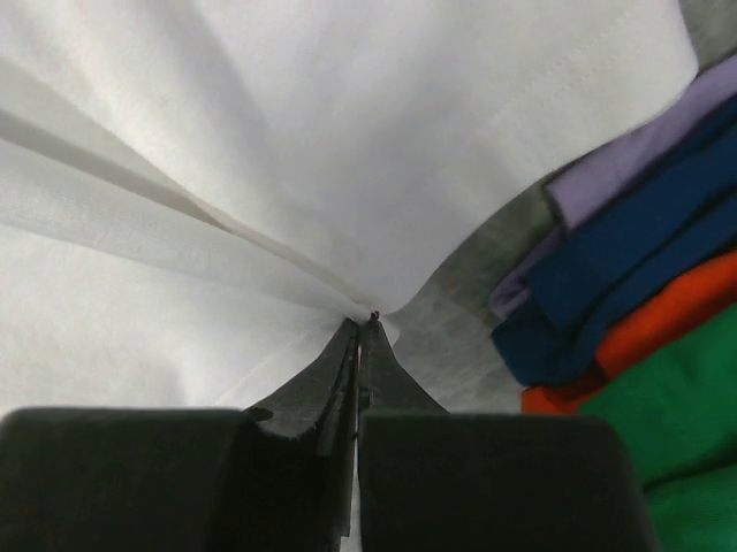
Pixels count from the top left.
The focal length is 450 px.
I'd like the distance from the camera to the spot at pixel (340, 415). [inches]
2.9 inches
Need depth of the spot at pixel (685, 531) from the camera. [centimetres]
10.8 centimetres
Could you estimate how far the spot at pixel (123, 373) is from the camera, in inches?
5.7 inches
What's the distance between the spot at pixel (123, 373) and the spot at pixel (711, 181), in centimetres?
18.7 centimetres
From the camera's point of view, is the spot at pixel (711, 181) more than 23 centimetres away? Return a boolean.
false
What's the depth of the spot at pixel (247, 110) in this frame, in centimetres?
11.0 centimetres
